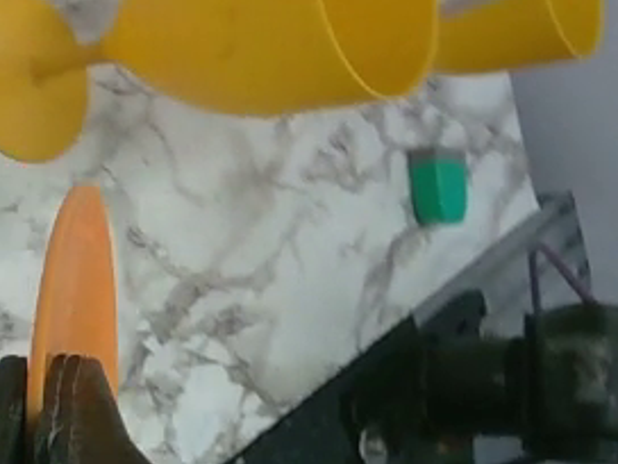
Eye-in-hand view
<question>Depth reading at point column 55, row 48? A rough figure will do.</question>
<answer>Roughly 415 mm from the viewpoint.</answer>
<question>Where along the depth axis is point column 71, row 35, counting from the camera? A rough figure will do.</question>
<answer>I'd estimate 429 mm.</answer>
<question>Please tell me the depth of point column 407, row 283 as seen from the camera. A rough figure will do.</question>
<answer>676 mm from the camera.</answer>
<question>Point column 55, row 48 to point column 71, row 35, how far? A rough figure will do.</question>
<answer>Looks like 17 mm.</answer>
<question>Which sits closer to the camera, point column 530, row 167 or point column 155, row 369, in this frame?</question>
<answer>Point column 155, row 369 is closer to the camera.</answer>
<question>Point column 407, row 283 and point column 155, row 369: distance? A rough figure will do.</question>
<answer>Roughly 258 mm.</answer>
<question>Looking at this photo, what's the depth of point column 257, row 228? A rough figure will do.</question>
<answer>I'd say 538 mm.</answer>
